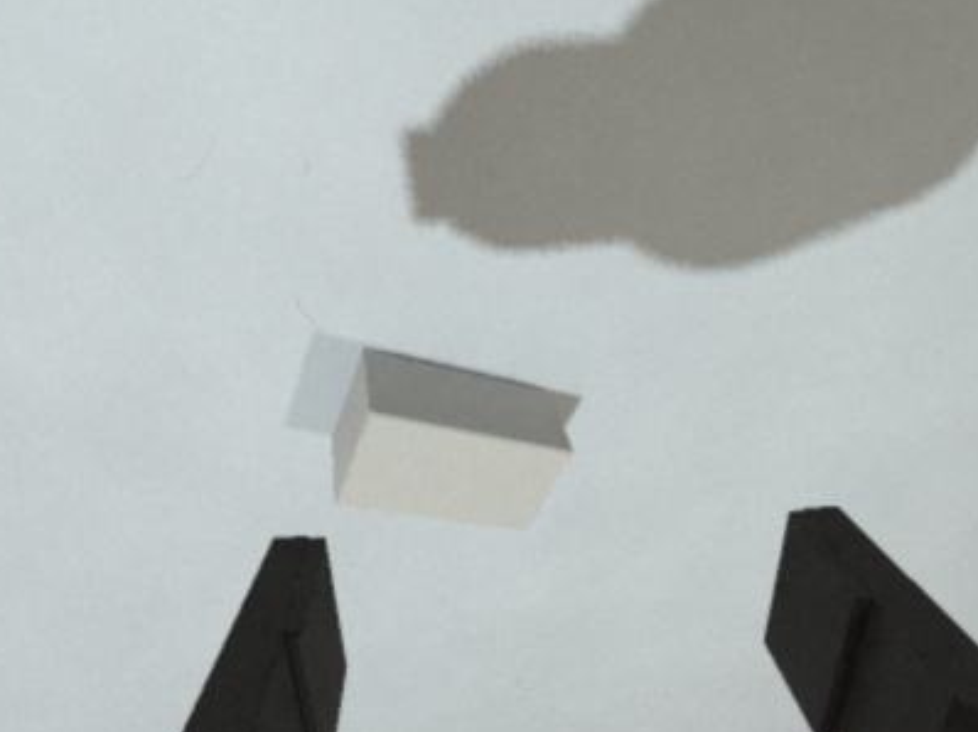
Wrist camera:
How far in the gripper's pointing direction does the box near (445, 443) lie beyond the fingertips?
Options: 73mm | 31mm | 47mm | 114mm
114mm
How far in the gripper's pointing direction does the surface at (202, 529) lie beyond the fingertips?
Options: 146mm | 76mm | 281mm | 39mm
146mm
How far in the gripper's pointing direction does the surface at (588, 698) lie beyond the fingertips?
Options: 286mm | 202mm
202mm
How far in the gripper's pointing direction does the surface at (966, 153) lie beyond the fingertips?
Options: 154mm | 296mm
154mm
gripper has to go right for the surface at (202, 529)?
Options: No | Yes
No
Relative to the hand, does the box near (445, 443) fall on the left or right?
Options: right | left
left
